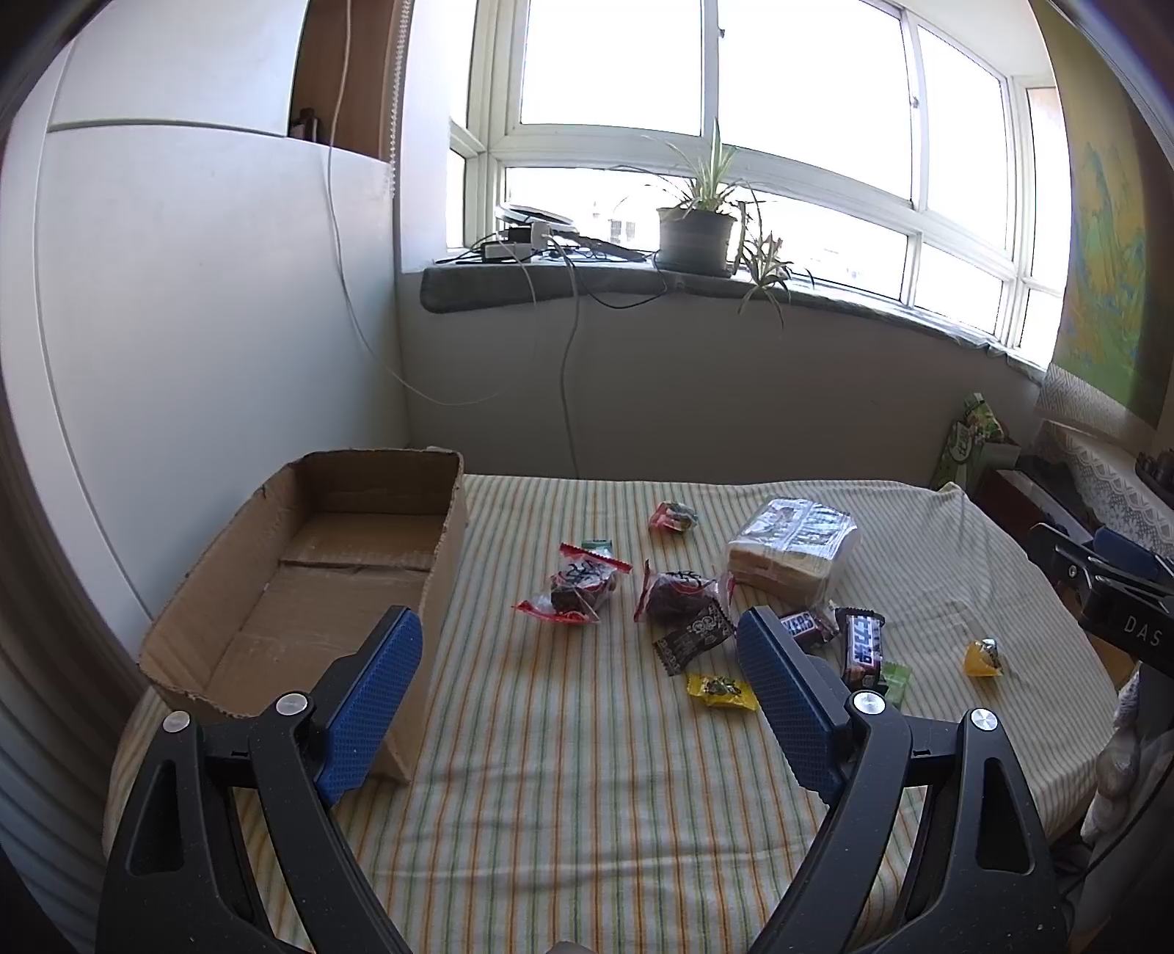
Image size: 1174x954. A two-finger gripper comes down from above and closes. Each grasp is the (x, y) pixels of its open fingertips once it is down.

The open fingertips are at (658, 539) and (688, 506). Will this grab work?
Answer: Yes

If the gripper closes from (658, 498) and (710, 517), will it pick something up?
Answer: No

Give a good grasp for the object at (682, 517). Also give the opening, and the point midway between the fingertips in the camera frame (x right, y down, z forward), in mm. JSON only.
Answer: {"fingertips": [[657, 543], [685, 502]], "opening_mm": 73, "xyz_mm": [83, 29, 390]}

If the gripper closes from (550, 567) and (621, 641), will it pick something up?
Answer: Yes

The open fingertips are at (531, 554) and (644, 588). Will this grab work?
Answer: No

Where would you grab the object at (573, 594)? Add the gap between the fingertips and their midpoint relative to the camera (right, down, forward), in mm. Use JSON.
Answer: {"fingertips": [[544, 583], [620, 604]], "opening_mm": 56, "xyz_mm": [2, 73, 305]}

